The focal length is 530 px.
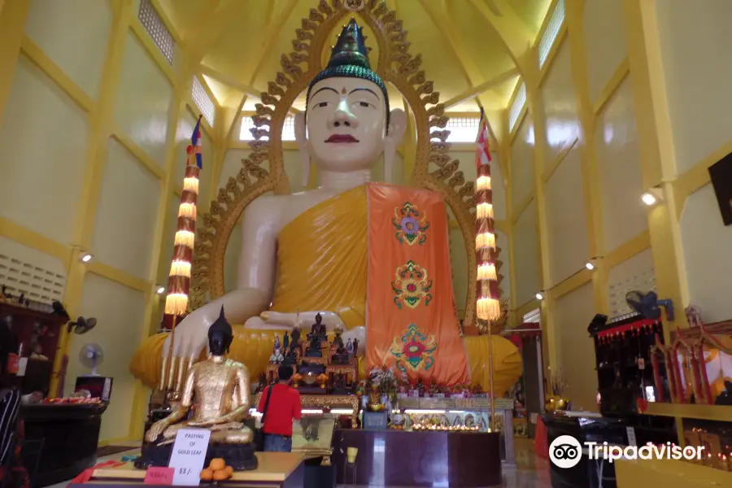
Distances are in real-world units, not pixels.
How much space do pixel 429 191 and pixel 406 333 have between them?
6.45 feet

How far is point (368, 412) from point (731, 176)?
9.85ft

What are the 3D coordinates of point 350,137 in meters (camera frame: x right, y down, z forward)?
(-0.19, -1.33, 6.61)

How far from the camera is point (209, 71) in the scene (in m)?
8.70

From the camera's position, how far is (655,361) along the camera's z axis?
3.67 metres

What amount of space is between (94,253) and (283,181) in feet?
7.89

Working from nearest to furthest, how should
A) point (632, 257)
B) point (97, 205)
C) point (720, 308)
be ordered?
point (720, 308)
point (632, 257)
point (97, 205)

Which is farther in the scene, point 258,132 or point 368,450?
point 258,132

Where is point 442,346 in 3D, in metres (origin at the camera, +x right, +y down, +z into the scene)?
(0.81, 1.08, 5.57)

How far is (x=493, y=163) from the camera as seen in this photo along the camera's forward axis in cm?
977

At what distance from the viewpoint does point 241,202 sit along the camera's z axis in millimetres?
6793

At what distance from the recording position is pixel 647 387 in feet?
12.8

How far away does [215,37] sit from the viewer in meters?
8.29

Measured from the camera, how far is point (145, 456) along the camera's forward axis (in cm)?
202

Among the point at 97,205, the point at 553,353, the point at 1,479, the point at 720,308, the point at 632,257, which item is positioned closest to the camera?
the point at 1,479

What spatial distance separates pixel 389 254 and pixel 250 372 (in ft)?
6.72

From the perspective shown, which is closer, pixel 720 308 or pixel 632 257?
pixel 720 308

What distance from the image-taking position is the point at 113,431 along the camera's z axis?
6129 mm

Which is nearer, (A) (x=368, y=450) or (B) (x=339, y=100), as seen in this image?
(A) (x=368, y=450)

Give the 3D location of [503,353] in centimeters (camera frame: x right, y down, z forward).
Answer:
(139, 111, 539)

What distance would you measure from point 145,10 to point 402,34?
3410 mm

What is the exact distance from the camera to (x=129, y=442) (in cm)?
629

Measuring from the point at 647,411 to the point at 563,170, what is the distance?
13.3 ft
